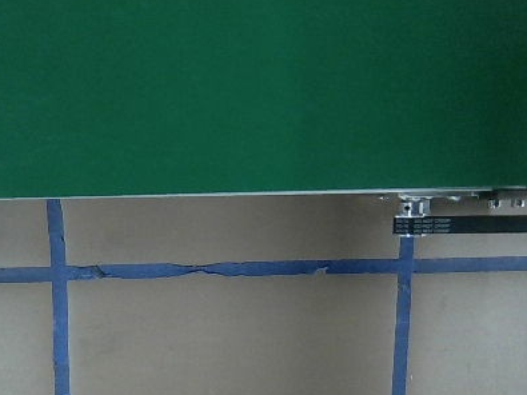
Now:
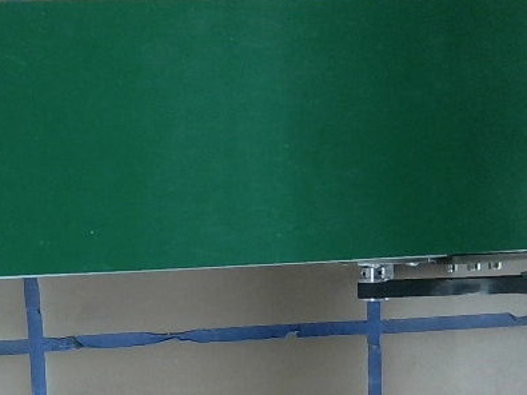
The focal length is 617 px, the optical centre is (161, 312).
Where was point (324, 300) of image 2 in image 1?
[356, 237]
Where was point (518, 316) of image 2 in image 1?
out of view
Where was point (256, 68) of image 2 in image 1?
out of view
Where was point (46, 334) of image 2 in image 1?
[68, 262]
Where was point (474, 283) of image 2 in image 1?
[515, 222]
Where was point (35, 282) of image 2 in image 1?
[59, 207]
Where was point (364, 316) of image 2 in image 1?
[397, 255]
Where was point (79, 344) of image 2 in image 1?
[102, 274]
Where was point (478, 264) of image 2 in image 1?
[522, 201]
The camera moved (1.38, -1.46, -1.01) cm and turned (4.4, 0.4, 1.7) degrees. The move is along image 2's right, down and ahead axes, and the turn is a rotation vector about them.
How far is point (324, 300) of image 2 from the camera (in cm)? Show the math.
In image 1: (356, 237)
Lens distortion: small
With the camera's turn undone = (356, 237) rotated by (-4.4, -0.4, -1.7) degrees = (348, 279)
Disparity in x = 348 - 324 = 24 px
Pixels from centre = 348 - 161 = 187 px
Depth = (focal length * move right - pixels from centre * move ahead) / disparity = (617 * 1.38 - 187 * (-1.01)) / 24 = (851.46 - (-188.87)) / 24 = 1040.33 / 24 = 43.3 cm
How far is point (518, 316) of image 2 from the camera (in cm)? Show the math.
In image 1: out of view, so can't triangulate
Estimated depth ~ 45.2 cm
